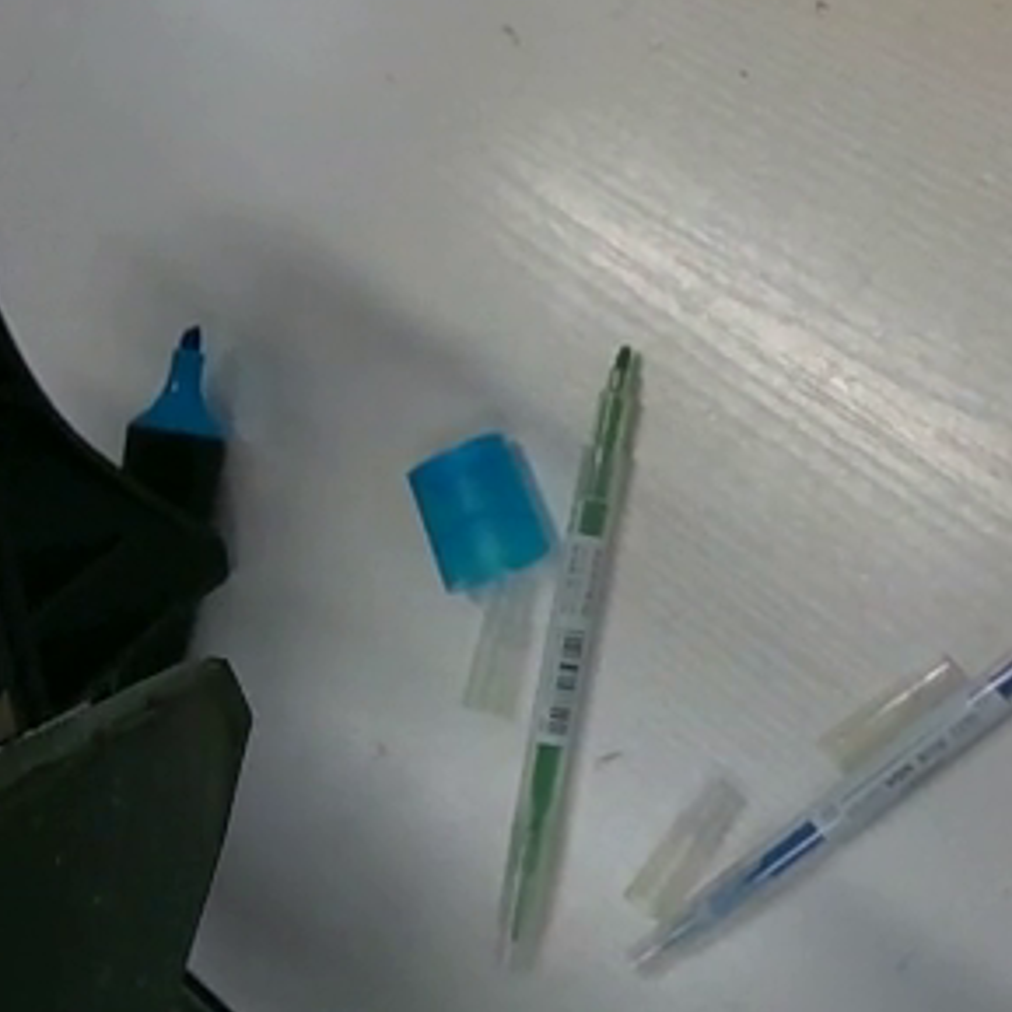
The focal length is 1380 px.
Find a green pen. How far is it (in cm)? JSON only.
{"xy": [569, 639], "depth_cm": 31.3}
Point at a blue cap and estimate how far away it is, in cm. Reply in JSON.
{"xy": [477, 513], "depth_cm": 31.8}
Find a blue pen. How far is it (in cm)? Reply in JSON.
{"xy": [929, 744], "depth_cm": 29.1}
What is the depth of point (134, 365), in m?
0.36
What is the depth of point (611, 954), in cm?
31.0
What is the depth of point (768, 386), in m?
0.31
